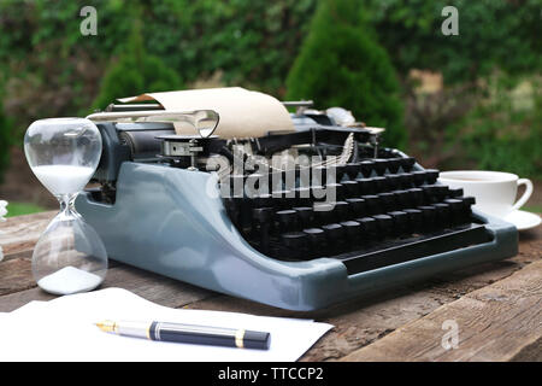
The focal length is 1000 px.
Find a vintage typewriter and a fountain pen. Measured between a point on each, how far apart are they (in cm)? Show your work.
Vintage typewriter: pixel (278, 208), depth ~ 80.9 cm
Fountain pen: pixel (189, 333), depth ~ 71.5 cm
Difference across the image ~ 10.9 cm
Depth difference = 80.9 - 71.5 = 9.4 cm
Total distance = sqrt(difference across the image**2 + depth difference**2) = sqrt(10.9**2 + 9.4**2) = 14.4 cm
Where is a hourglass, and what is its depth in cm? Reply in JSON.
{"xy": [65, 181], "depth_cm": 82.4}
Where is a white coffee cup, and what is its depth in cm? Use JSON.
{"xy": [489, 189], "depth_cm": 98.8}
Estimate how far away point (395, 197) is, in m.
0.884
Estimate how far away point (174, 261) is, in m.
0.851
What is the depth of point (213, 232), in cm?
81.1
